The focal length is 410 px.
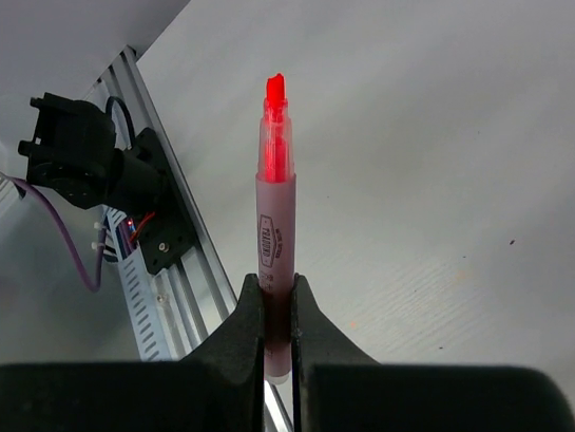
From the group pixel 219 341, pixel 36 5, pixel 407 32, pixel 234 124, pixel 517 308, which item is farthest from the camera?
pixel 36 5

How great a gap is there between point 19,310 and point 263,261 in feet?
1.996

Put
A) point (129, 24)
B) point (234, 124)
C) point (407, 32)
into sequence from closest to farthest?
1. point (407, 32)
2. point (234, 124)
3. point (129, 24)

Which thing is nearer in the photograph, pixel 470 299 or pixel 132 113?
pixel 470 299

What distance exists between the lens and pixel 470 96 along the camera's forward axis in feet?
1.040

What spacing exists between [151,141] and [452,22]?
1.174 ft

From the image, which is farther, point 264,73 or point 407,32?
point 264,73

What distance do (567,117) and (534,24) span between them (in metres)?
0.083

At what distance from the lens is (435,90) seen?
0.335m

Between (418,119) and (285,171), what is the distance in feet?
0.862

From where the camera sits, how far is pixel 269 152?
0.331 feet

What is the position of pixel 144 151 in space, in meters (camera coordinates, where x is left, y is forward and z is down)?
(0.178, 0.511, -0.079)

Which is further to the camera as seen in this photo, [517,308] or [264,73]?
[264,73]

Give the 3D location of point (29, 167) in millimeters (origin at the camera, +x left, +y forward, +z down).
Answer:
(223, 354, -42)

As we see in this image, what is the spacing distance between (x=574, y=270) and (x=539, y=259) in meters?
0.019

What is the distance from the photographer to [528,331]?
0.811ft

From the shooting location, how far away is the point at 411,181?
0.321m

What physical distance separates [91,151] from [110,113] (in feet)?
0.777

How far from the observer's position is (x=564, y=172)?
0.265 meters

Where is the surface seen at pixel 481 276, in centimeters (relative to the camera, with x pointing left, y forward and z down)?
(-12.9, 27.2, 4.0)

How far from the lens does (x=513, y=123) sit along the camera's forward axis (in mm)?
293

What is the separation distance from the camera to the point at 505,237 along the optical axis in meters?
0.271

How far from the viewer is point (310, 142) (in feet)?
1.276
